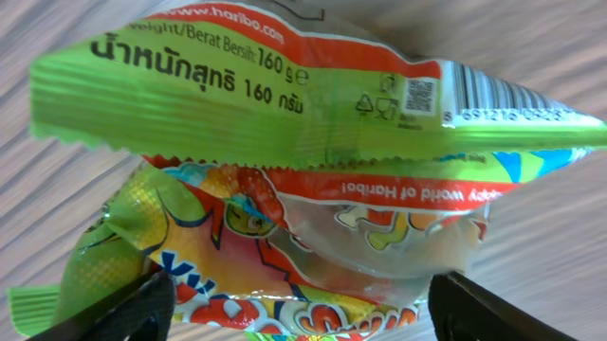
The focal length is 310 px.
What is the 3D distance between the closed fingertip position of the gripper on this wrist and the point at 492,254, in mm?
100

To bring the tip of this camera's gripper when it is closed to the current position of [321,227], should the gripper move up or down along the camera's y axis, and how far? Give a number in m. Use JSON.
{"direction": "up", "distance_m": 0.019}

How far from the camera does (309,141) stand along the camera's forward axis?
0.261 ft

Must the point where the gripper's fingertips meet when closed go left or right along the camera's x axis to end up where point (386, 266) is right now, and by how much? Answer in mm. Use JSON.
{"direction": "right", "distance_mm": 25}

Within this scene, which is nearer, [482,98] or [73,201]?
[482,98]

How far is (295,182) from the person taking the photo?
81 millimetres

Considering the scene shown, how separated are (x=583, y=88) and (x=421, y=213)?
0.086 m

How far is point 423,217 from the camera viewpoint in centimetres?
8.2

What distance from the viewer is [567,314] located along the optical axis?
157mm

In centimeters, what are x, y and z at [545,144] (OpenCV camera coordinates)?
(6.2, -0.6, 7.7)

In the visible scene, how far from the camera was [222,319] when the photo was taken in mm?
91

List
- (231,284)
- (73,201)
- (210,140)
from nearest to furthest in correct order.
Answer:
(210,140) → (231,284) → (73,201)

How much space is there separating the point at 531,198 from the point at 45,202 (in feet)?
0.667

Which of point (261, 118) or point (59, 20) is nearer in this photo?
point (261, 118)

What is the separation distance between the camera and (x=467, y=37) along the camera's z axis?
0.337 ft

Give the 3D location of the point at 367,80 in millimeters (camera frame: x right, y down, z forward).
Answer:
(17, -23, 80)

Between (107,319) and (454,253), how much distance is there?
0.088 m

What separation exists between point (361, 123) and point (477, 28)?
5.9 cm

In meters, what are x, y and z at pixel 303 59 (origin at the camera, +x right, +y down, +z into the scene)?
(0.001, -0.028, 0.078)

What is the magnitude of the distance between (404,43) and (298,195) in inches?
2.54

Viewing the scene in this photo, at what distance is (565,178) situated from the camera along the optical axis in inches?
4.92

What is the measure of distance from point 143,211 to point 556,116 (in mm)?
109

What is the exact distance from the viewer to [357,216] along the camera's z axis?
83 millimetres

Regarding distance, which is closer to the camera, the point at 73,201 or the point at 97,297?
the point at 97,297

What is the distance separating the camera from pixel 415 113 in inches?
3.13

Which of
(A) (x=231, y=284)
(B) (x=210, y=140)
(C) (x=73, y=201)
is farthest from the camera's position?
(C) (x=73, y=201)

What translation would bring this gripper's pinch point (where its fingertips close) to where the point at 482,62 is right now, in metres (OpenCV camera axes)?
(0.063, -0.072, 0.011)
